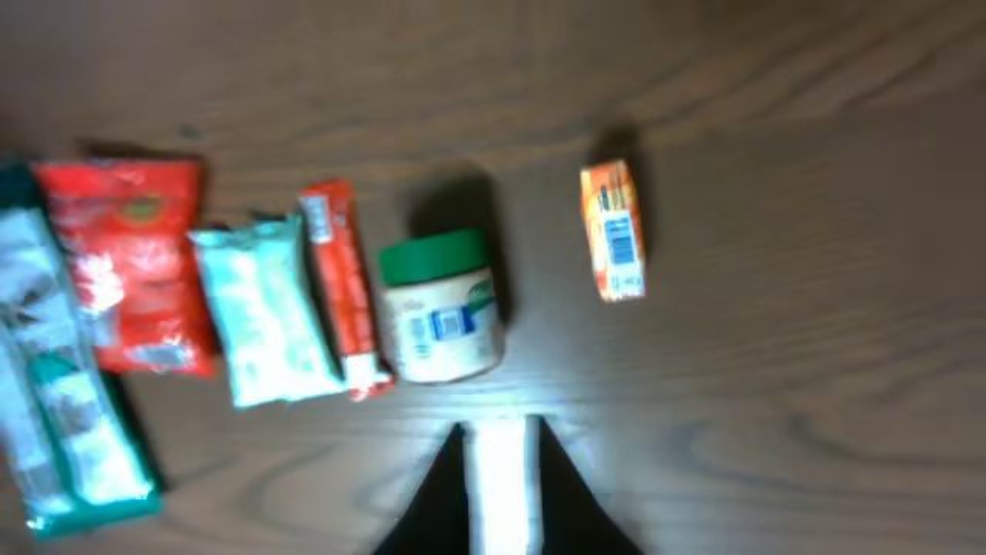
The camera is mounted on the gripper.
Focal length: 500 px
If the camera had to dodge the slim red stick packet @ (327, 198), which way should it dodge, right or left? Right.
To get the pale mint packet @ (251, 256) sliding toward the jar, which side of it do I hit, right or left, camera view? Left.
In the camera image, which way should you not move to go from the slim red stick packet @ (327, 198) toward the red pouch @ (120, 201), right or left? Right.
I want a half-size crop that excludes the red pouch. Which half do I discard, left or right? Left.
